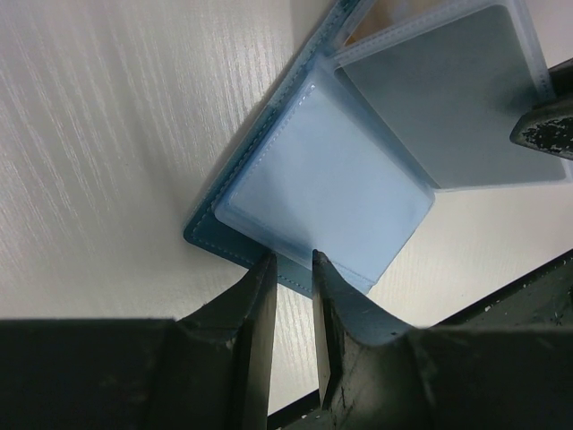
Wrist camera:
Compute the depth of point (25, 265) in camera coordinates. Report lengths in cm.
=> It's about 10.9cm away.
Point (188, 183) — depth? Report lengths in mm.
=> Roughly 123mm.
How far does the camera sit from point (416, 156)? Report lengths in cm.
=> Estimated at 15.4cm.
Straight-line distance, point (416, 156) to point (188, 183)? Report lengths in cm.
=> Straight line: 9.8cm.
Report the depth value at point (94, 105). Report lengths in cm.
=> Point (94, 105) sits about 10.1cm away.
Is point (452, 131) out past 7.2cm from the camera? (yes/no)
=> yes
